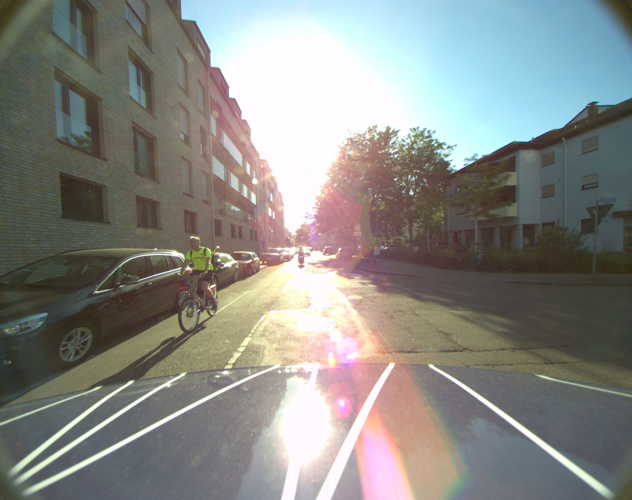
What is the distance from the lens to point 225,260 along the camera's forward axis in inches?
399

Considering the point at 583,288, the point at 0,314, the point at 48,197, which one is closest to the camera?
the point at 0,314

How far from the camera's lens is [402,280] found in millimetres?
9351

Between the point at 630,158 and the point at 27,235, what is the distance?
97.4 ft

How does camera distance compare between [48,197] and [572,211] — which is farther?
[572,211]

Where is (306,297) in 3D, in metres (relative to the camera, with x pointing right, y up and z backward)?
(-0.37, -1.52, -7.55)

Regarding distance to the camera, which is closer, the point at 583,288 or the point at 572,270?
the point at 583,288

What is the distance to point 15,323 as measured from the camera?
2621 mm

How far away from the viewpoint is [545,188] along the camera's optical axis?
1949 cm

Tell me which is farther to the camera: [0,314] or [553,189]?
[553,189]

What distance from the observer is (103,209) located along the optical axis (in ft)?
24.6

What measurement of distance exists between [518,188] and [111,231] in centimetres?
2826

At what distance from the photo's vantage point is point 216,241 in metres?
16.1

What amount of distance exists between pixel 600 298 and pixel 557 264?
510cm

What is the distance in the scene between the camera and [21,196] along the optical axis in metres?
5.34

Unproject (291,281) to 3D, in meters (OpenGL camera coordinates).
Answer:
(-1.31, -1.46, -11.10)

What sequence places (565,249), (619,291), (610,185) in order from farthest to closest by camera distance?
(610,185) > (565,249) > (619,291)

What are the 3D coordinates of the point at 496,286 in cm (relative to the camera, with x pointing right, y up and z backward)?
(622, -120, -771)

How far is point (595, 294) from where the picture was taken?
250 inches

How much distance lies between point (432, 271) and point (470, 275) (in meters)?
1.96

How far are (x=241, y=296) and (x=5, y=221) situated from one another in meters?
5.77

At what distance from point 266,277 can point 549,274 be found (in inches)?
528

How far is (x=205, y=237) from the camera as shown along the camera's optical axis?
14423mm
